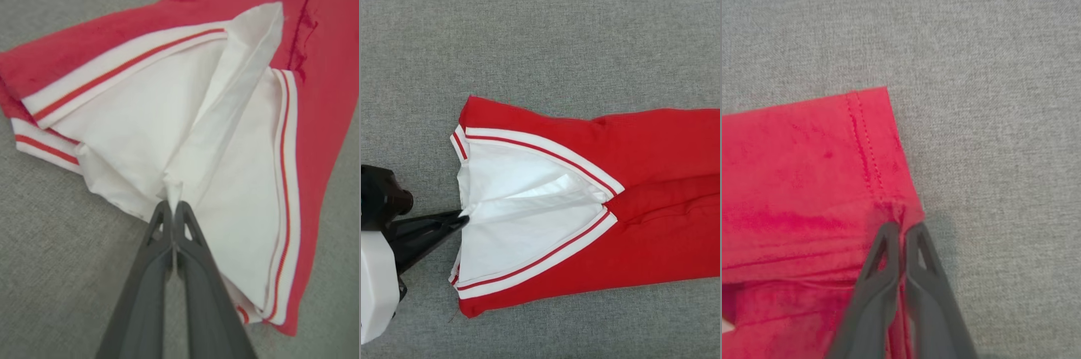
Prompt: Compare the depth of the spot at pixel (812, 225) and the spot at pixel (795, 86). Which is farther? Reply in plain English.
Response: I'd go with the spot at pixel (795, 86).

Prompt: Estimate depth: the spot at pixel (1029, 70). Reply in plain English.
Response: The camera is 141 millimetres from the spot at pixel (1029, 70).

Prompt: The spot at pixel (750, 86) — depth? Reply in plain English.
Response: The depth is 142 millimetres.

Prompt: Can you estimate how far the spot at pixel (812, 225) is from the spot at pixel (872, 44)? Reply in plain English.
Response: The distance is about 87 millimetres.

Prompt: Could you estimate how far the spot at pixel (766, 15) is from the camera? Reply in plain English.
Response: It's roughly 152 millimetres from the lens.

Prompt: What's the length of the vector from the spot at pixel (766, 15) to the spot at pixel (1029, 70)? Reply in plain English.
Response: About 127 millimetres, straight-line.

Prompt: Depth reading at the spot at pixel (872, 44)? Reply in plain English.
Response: About 146 millimetres from the camera.

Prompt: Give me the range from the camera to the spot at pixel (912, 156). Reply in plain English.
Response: Estimated at 132 millimetres.

